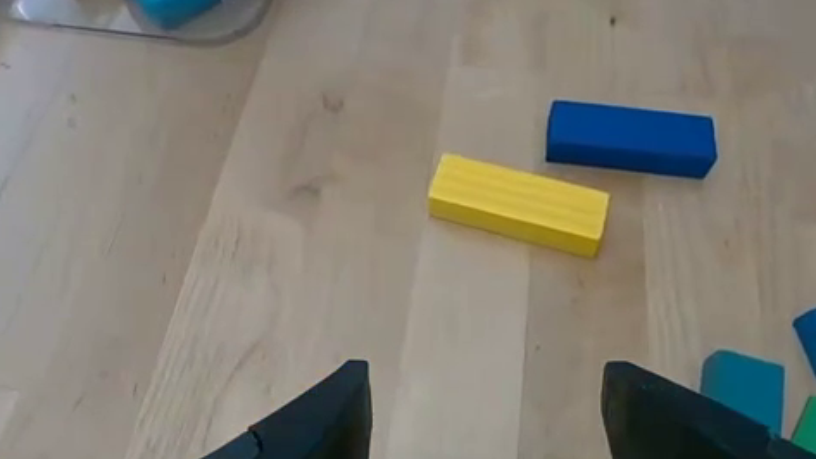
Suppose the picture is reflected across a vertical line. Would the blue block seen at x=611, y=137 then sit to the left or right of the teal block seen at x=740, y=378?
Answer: right
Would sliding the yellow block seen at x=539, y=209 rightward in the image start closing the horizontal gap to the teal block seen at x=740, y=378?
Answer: yes
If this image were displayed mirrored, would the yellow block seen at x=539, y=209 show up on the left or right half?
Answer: left
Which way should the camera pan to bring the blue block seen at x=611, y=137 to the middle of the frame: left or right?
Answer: right
